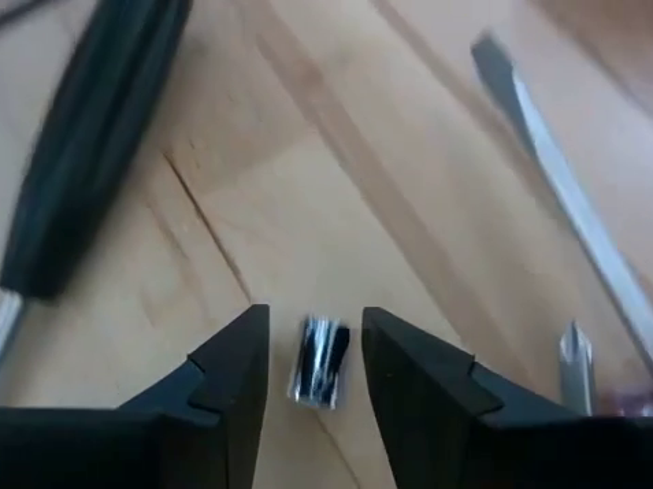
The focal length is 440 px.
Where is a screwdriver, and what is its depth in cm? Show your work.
Location: (110, 89)
Opposite edges: (23, 180), (104, 214)
Size in pixels = √((104 - 23)² + (214 - 180)²) = 88 px
True size ≈ 2.5 cm
Distance from the camera = focal length × true size / size in pixels = 440 × 2.5 / 88 = 12.5 cm
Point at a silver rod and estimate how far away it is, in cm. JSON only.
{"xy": [13, 306], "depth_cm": 13.4}
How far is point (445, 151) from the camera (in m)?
0.14
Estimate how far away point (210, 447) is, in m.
0.05
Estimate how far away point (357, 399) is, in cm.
11.9
